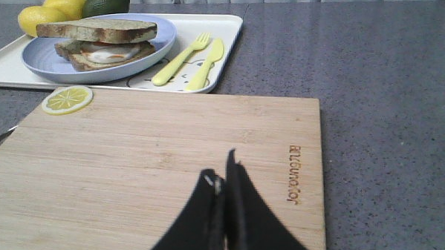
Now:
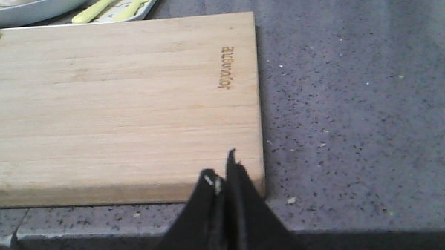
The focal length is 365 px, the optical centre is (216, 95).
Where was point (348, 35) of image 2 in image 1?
[410, 138]
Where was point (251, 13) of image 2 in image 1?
[316, 101]
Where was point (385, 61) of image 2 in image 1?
[444, 181]
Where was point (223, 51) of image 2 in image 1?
[290, 151]
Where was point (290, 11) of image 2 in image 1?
[353, 94]
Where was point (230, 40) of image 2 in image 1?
[297, 136]
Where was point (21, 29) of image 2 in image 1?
[110, 89]
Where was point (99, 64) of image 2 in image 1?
[180, 149]
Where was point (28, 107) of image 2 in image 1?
[125, 194]
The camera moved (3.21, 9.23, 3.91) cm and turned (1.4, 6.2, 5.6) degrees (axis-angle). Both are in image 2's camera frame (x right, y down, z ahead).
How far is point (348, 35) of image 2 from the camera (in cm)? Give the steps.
Same point in image 1: (410, 138)
Lens distortion: small
With the camera's turn undone = (410, 138) rotated by (-1.4, -6.2, -5.6) degrees = (366, 128)
Shift in y = 128 - 35 = 93 px
Pixels from centre = 128 - 95 = 33 px
Depth = (focal length * move down - pixels from centre * move ahead) / shift = (365 * 9.23 - 33 * 3.91) / 93 = (3368.95 - 129.03) / 93 = 3239.92 / 93 = 34.8 cm
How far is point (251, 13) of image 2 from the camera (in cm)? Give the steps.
Same point in image 1: (316, 101)
Lens distortion: small
With the camera's turn undone = (316, 101) rotated by (-1.4, -6.2, -5.6) degrees = (275, 102)
Shift in y = 102 - 13 = 89 px
Pixels from centre = 102 - 95 = 7 px
Depth = (focal length * move down - pixels from centre * move ahead) / shift = (365 * 9.23 - 7 * 3.91) / 89 = (3368.95 - 27.37) / 89 = 3341.58 / 89 = 37.5 cm
